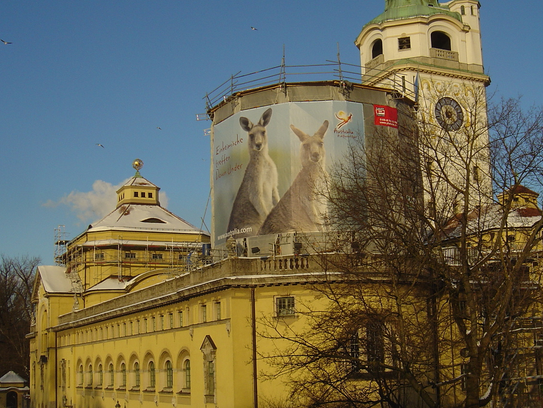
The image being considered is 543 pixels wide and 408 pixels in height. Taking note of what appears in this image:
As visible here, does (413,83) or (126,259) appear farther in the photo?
(126,259)

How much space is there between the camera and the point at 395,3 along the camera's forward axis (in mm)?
54808

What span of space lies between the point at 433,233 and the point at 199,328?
16031 mm

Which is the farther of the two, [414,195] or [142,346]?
[142,346]

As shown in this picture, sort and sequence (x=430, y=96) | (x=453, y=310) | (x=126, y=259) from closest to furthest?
(x=453, y=310), (x=430, y=96), (x=126, y=259)

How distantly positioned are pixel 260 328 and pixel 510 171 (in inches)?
545

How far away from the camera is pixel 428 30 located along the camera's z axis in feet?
173

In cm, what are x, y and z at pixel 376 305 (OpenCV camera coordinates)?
(371, 356, 2626)

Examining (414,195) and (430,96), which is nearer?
(414,195)

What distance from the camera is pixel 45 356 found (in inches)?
2635

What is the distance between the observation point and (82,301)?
2530 inches

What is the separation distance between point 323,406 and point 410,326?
820 centimetres

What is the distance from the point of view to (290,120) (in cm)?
3731

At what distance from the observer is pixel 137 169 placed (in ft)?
240

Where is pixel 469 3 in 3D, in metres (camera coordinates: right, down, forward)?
(15.09, -15.31, 56.72)

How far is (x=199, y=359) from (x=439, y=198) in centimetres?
1516

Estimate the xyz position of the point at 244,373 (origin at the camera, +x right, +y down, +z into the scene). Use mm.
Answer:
(-1110, 6993, 30987)

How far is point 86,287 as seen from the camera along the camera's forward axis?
64599 mm

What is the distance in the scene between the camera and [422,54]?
51.8m

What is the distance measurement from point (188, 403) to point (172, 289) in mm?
5782

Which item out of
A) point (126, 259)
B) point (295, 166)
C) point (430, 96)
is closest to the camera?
point (295, 166)

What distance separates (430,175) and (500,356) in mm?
5267

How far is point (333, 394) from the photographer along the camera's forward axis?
1051 inches
